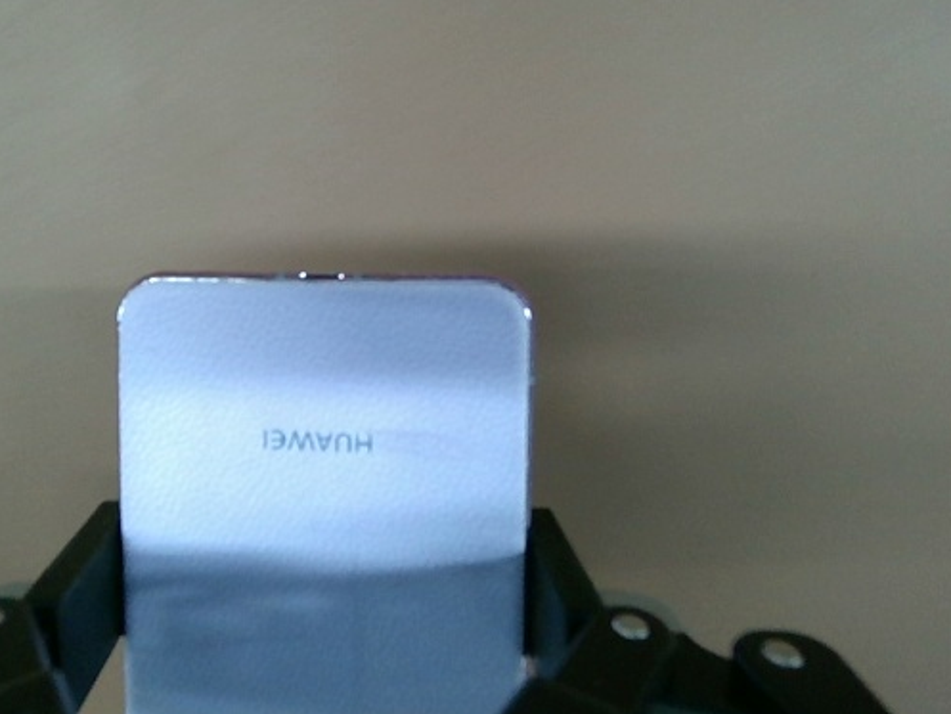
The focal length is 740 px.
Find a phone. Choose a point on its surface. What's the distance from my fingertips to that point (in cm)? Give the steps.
Where the fingertips would meet: pixel (335, 533), depth ≈ 16.4 cm
Phone: pixel (326, 427), depth ≈ 13.1 cm
Forward = object depth − fingertip depth = 13.1 − 16.4 = -3.3 cm
Right of the fingertips ≈ 0.1 cm
Down from the fingertips ≈ -3.1 cm
Distance = √(forward² + right² + down²) = √((-3.3)² + 0.1² + (-3.1)²) = 4.5 cm
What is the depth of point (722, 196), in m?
0.208
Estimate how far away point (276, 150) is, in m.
0.199
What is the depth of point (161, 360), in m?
0.132
